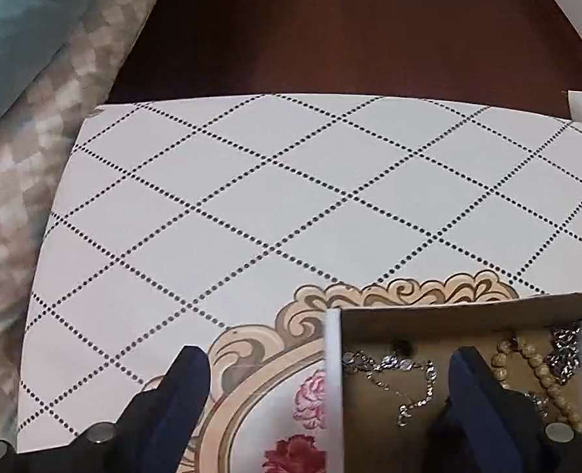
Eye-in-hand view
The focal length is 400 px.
patterned table in view: yes
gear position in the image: not visible
more distant: the open cardboard box at (335, 453) or point (442, 217): point (442, 217)
point (291, 181) camera depth (inches): 10.8
point (558, 338) / point (131, 390) distance (inches): 10.7
